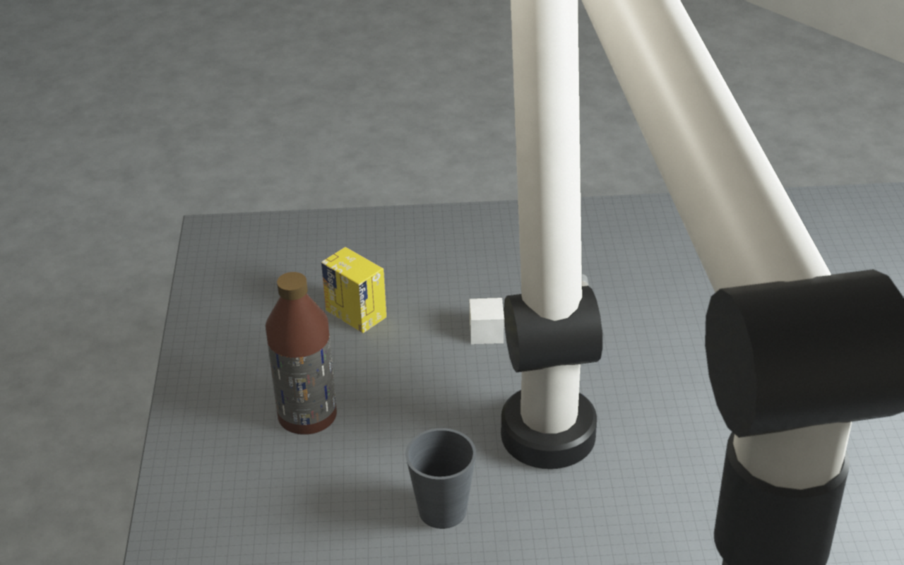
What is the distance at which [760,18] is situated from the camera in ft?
11.938

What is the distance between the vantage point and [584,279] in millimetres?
1644

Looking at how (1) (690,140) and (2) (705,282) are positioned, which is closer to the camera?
(1) (690,140)

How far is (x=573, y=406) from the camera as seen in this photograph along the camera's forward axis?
140.4cm

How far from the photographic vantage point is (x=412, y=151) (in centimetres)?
315.7

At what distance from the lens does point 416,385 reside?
1525 mm

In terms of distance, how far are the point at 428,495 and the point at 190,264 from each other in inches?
21.42

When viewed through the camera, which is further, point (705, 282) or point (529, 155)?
point (705, 282)

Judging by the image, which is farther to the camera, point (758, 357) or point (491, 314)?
point (491, 314)

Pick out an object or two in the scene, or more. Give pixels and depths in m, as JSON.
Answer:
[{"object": "cup", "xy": [441, 460], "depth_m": 1.370}, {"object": "block", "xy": [486, 320], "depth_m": 1.556}]

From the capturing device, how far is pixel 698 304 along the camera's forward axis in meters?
1.628

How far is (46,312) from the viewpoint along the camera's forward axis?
2.717 m

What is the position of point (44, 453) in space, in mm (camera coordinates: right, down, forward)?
(-725, 304, 2407)

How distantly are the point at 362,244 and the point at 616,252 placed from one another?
32.3 centimetres

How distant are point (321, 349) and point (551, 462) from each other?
0.874 feet

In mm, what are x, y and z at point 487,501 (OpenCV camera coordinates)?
(36, 224, 1386)

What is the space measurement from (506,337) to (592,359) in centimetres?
9.4

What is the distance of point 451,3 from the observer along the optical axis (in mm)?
3742
